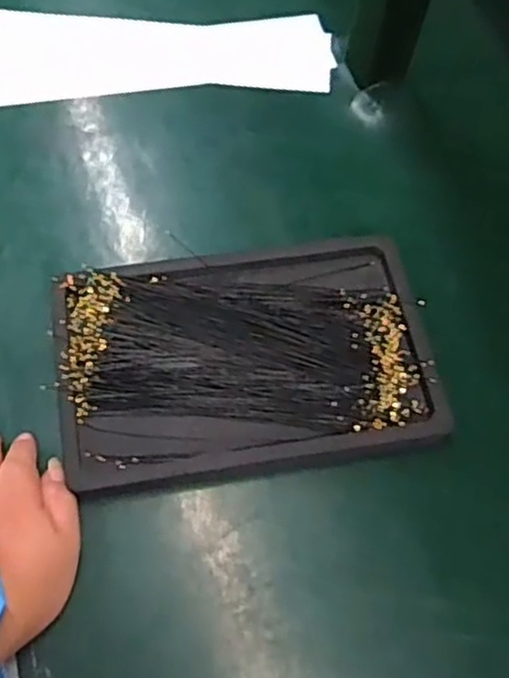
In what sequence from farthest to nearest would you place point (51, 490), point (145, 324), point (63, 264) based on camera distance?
point (63, 264) → point (145, 324) → point (51, 490)

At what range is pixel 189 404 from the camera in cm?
45.9

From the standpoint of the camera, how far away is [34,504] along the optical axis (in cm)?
40.7

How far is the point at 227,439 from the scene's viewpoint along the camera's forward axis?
45.0cm

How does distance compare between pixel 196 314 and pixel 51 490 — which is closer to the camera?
pixel 51 490

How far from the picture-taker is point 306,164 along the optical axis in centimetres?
58.4

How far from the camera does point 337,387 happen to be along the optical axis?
0.467 metres

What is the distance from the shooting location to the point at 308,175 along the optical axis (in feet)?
1.901

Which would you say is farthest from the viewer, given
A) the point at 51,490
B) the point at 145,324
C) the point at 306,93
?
the point at 306,93

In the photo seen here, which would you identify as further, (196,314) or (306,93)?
(306,93)

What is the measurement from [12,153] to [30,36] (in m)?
0.135

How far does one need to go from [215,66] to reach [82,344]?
11.74 inches

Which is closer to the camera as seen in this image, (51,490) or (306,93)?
(51,490)

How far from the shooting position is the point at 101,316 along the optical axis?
473 mm

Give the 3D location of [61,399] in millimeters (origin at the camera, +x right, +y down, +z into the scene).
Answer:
(-125, 39, 452)

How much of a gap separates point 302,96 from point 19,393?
344 millimetres

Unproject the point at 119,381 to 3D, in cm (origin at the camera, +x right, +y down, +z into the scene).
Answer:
(-8.9, 2.7, 46.1)

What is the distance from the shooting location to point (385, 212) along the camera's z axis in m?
0.566

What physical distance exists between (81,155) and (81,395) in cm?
21.8

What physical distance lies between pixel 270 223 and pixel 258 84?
5.62 inches

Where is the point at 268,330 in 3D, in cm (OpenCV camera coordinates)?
(0.8, -0.6, 48.2)

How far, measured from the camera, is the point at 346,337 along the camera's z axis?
1.582 ft

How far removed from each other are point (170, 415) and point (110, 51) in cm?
35.1
